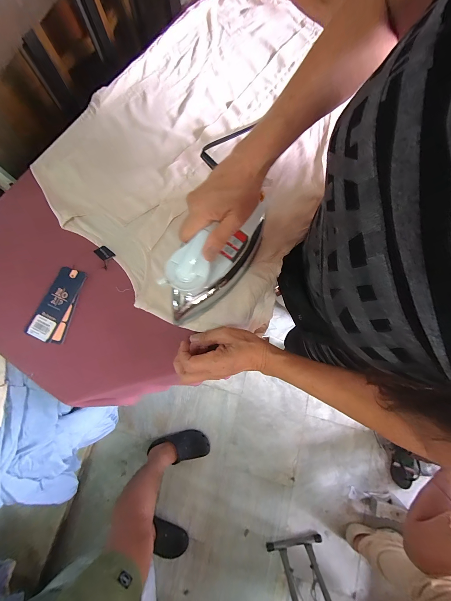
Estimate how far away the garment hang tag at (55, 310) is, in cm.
38.7
